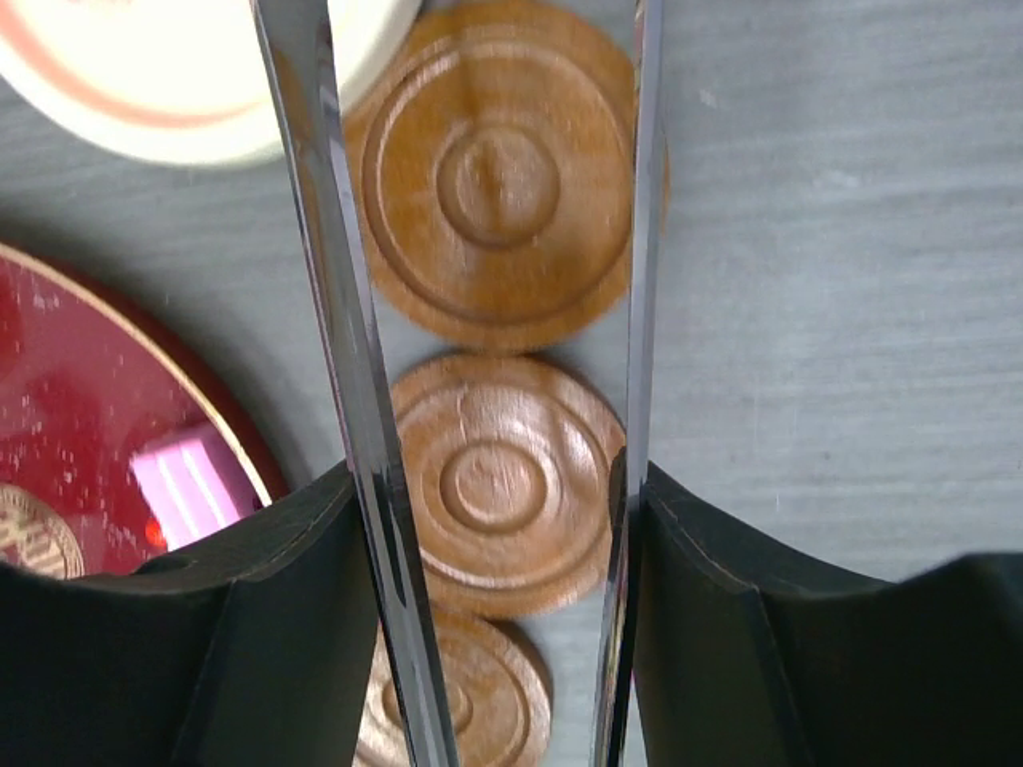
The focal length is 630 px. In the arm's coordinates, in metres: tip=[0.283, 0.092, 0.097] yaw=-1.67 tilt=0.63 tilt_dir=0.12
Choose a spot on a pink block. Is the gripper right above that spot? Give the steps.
Pink block: pixel (197, 488)
Going straight down, the gripper lands at: (537, 381)
Offset right in the image: about -0.121 m
Offset up in the image: about -0.041 m
Image right, in the arm's axes = (cos(yaw), sin(yaw)) = (cos(-1.67), sin(-1.67)) = (-0.099, -0.995)
Image up, in the arm's axes = (-sin(yaw), cos(yaw)) = (0.995, -0.099)
Move = offset right * image right + offset up * image up = -0.121 * (-0.099, -0.995) + (-0.041) * (0.995, -0.099) = (-0.029, 0.124) m
Goal = tip + move = (0.283, 0.092) + (-0.029, 0.124) = (0.254, 0.216) m
Length of the move = sqrt((-0.029)^2 + 0.124^2) = 0.127 m
Lined up (within 0.02 m)? 0.127 >= 0.02, so no
